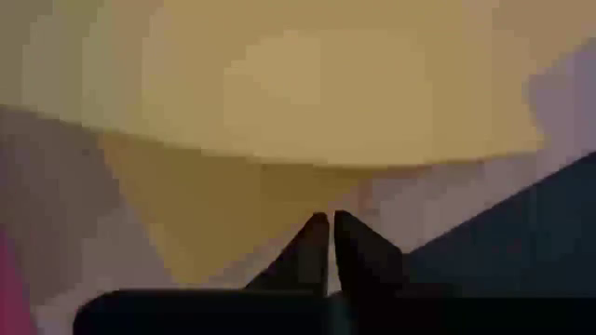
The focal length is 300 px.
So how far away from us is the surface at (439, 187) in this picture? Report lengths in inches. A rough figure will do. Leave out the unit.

7

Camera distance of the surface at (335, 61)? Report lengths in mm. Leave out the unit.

171

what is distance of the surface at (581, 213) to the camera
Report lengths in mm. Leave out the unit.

169

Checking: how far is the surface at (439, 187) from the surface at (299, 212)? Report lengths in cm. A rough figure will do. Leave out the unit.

8

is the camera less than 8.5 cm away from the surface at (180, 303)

Yep.

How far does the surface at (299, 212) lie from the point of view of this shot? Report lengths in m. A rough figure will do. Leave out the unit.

0.17

